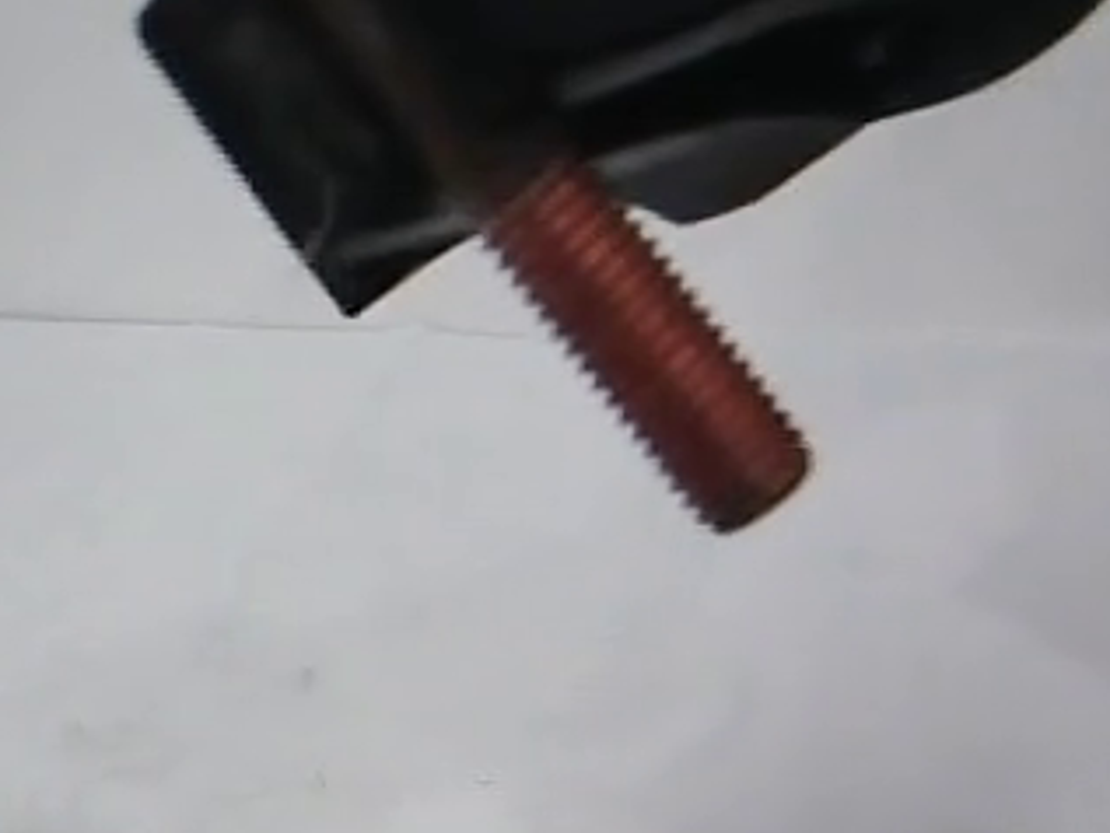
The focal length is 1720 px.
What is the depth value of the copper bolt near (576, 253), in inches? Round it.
4

